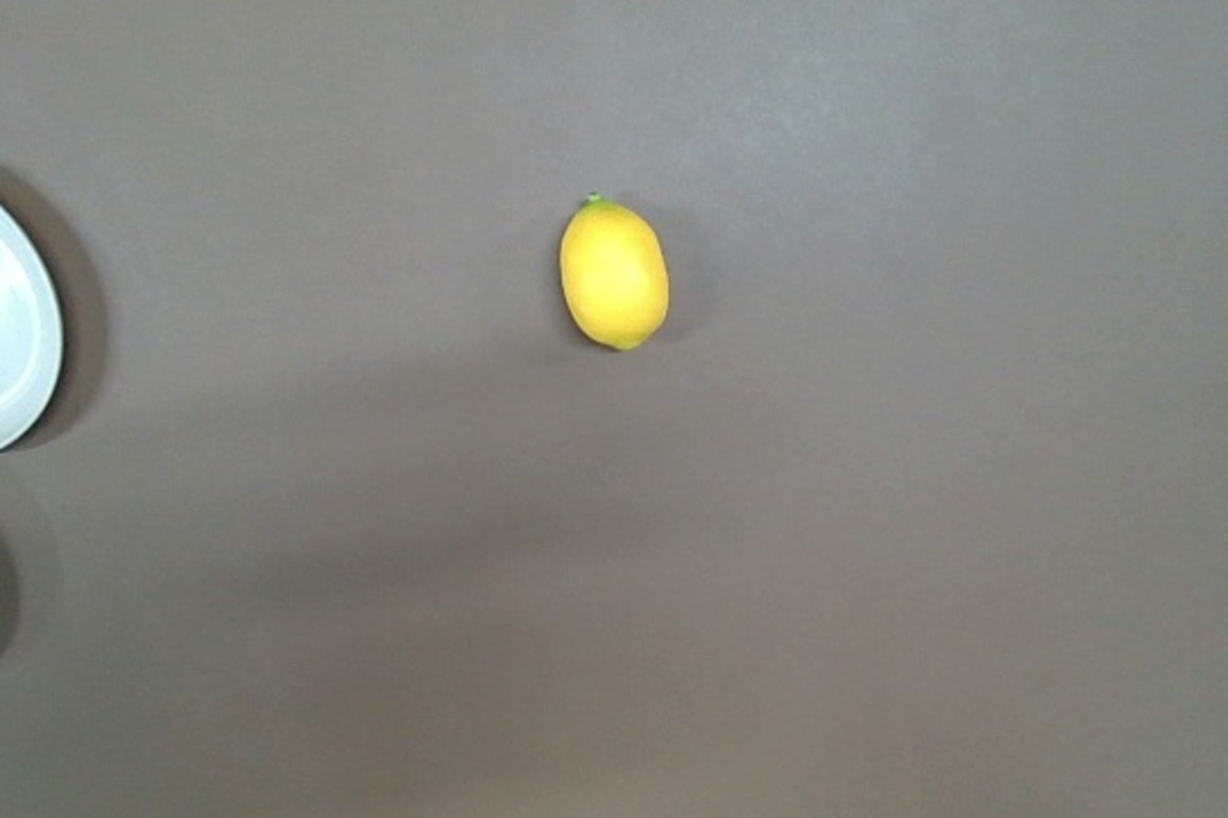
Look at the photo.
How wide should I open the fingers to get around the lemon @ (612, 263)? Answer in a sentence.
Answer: The width of the lemon @ (612, 263) is 60mm.
